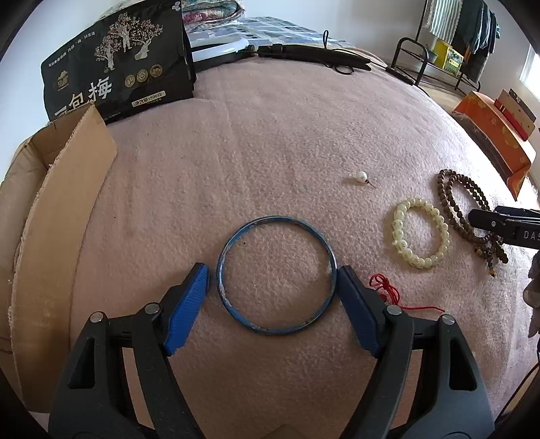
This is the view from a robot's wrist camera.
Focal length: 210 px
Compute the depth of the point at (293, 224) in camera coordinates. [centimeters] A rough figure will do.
13

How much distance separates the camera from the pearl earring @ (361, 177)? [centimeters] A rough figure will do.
15

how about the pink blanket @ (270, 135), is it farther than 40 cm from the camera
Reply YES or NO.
NO

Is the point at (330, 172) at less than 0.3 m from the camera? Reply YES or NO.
YES

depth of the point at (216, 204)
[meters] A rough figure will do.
0.14

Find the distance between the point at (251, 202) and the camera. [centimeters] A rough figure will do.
14

